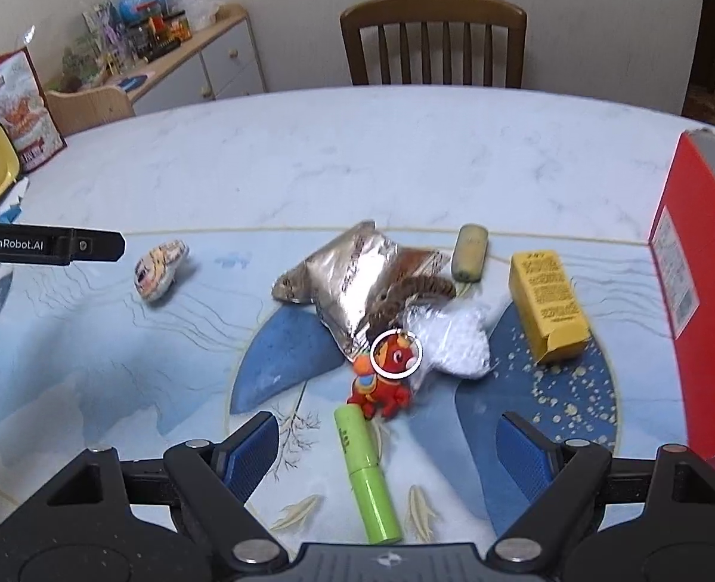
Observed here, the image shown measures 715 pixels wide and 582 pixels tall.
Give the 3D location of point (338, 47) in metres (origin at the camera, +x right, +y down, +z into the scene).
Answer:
(-0.063, -0.687, 1.131)

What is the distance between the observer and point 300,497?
228mm

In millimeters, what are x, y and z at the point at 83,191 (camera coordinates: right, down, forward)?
(-382, -141, 527)

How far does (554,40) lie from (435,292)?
1104 mm

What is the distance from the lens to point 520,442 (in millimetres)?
107

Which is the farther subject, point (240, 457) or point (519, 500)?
point (519, 500)

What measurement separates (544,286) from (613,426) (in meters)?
0.097

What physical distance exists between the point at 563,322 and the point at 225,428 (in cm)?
21.6

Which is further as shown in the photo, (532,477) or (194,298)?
(194,298)

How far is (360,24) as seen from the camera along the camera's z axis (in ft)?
3.131

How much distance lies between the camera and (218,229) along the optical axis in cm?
40.3

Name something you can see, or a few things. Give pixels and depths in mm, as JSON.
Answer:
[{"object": "silver foil bag", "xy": [345, 279], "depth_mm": 292}, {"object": "white crinkled wrapper", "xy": [452, 339], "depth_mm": 253}, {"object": "blue illustrated mat", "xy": [95, 393], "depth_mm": 297}, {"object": "red box", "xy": [709, 297], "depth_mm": 203}, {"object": "green tube", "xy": [366, 479], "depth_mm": 215}, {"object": "desk", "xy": [333, 154], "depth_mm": 461}]

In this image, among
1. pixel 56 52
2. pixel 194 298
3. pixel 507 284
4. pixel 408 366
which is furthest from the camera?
pixel 56 52

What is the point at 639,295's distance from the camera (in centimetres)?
28.1

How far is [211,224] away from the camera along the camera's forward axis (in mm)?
411

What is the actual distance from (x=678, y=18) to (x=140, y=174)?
1.329 metres

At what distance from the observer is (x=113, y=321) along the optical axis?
13.57 inches

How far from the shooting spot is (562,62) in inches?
40.54
